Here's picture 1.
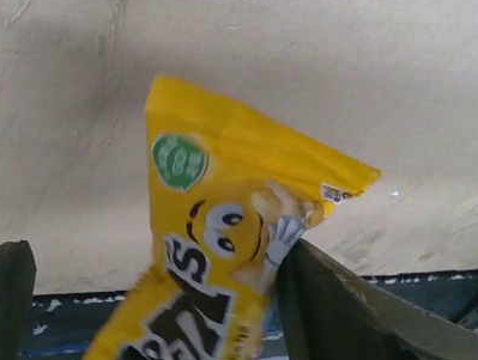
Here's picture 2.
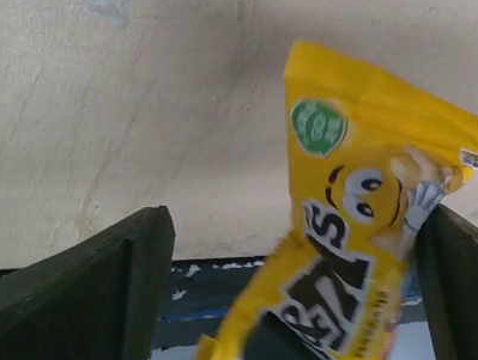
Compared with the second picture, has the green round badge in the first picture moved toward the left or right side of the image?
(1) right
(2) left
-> (2) left
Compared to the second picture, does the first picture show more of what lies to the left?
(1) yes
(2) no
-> (2) no
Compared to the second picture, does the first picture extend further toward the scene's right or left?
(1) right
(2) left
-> (1) right
